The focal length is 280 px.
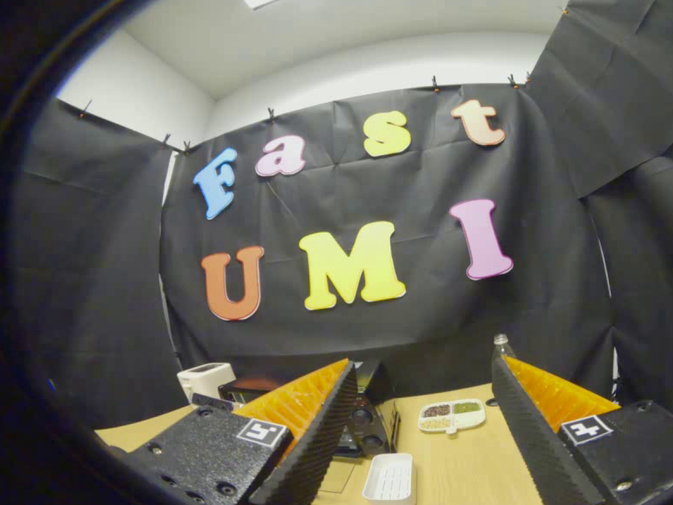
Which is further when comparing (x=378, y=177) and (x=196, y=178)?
(x=196, y=178)

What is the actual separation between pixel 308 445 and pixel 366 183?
1.029 m

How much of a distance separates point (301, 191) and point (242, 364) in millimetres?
800

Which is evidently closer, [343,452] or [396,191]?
[343,452]

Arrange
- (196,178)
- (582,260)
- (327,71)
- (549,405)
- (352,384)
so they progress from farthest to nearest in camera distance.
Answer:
(327,71) → (196,178) → (582,260) → (352,384) → (549,405)

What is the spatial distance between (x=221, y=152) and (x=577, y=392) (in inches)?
58.96

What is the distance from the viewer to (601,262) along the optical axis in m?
0.630

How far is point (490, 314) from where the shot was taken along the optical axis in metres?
0.789

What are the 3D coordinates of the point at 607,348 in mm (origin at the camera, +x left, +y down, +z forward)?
(-917, 411, 565)

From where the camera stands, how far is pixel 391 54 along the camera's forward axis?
1.519m

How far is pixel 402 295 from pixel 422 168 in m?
0.544

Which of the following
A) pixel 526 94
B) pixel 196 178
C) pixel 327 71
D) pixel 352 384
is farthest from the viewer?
pixel 327 71

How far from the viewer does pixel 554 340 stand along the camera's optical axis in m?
0.671

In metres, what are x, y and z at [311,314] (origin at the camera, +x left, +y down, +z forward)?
(0.095, 0.240, 0.948)

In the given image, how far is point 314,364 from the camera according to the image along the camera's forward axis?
0.894 m

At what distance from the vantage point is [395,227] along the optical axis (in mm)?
946

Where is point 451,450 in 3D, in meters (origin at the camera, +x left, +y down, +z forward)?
(-0.183, 0.442, 0.372)

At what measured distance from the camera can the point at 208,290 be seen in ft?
3.518

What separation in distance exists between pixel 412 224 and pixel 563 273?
0.574 meters

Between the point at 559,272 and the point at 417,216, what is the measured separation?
0.556m

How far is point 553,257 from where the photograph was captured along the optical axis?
0.725 metres

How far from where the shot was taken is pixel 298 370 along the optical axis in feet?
2.966

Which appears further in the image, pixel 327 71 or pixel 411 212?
pixel 327 71
